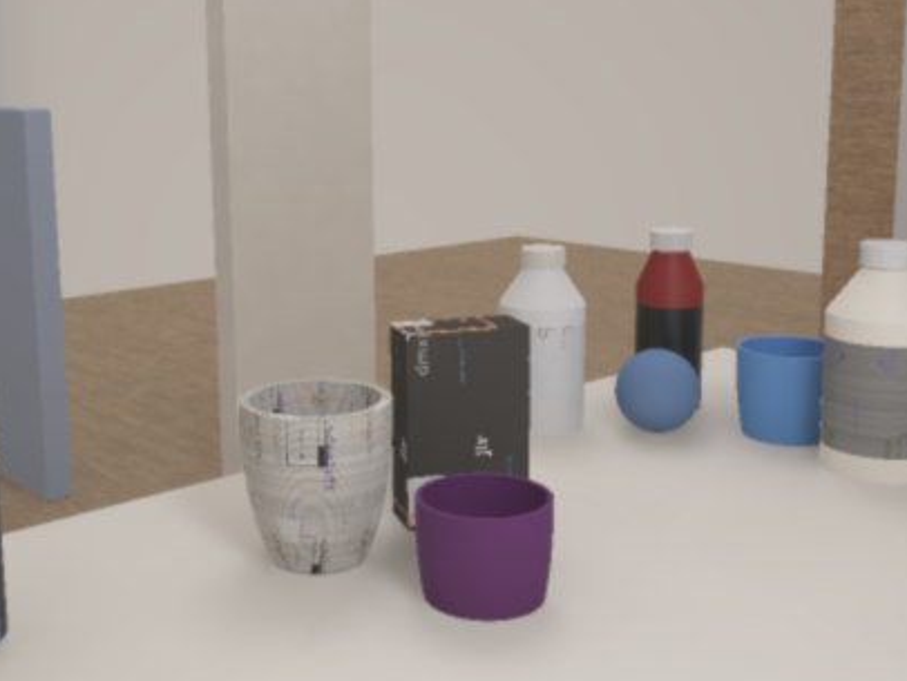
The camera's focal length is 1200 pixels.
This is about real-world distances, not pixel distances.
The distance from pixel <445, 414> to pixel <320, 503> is 100 mm.
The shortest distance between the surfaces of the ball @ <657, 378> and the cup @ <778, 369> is 24 mm.
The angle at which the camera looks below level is 13°.
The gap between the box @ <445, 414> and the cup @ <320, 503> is 18 mm.
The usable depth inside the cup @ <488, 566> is 47 mm.
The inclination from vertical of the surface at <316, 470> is 4°.
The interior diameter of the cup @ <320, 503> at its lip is 67 mm.
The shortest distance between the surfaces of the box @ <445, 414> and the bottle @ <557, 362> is 130 mm.
